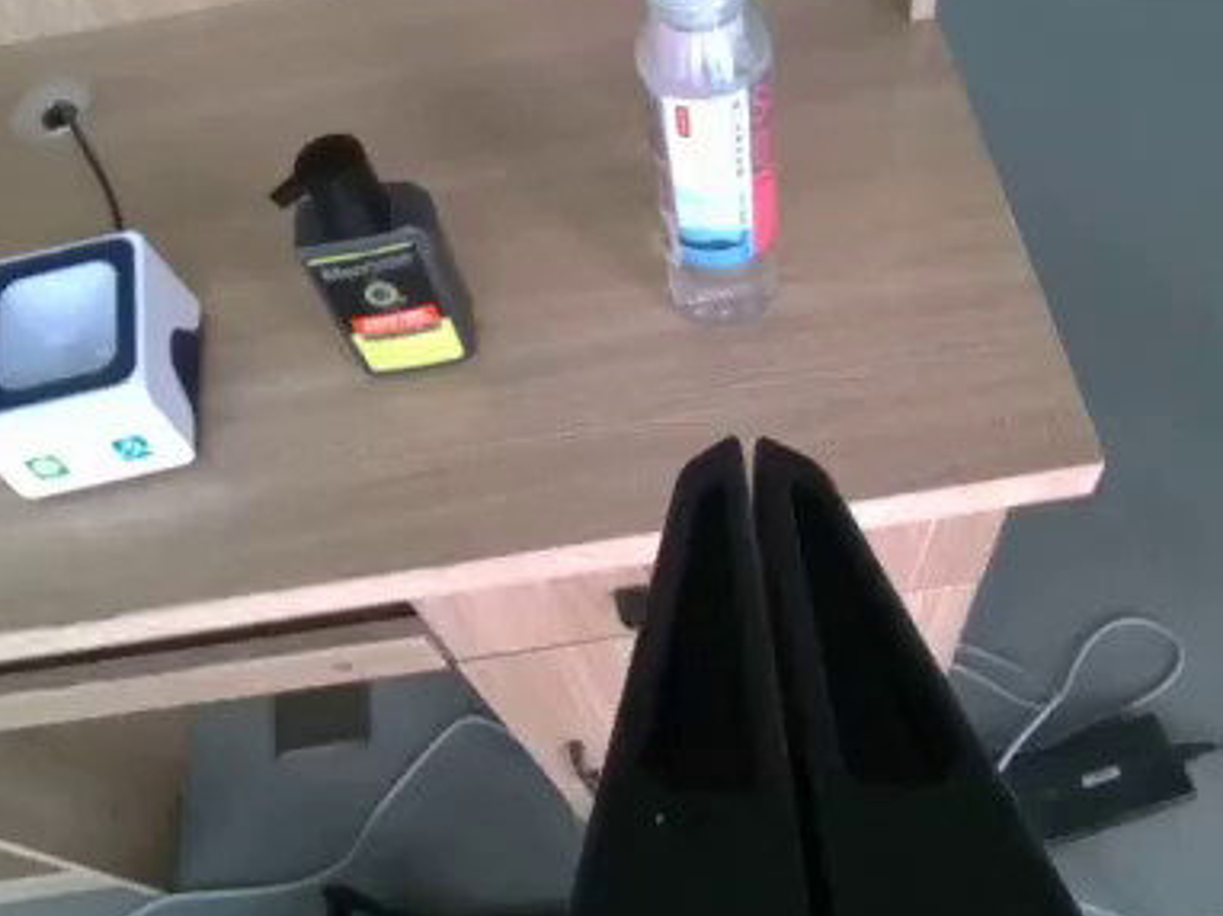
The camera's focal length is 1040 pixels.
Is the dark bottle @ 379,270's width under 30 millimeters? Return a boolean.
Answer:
False
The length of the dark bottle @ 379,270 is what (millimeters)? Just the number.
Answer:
129
